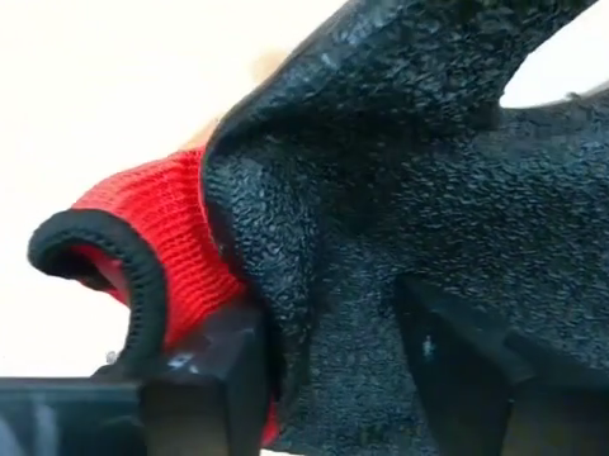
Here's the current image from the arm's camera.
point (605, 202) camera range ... 0.11 m
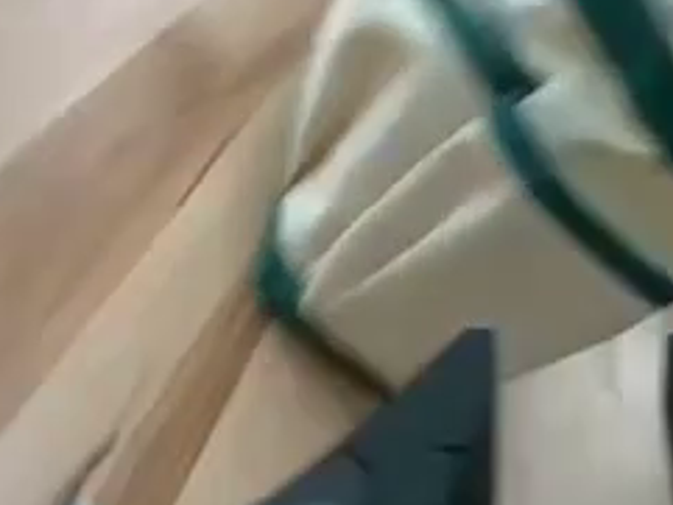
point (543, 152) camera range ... 0.24 m
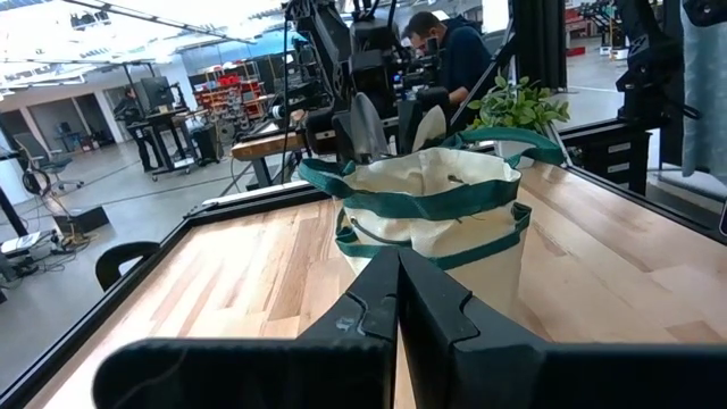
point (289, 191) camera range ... 0.85 m
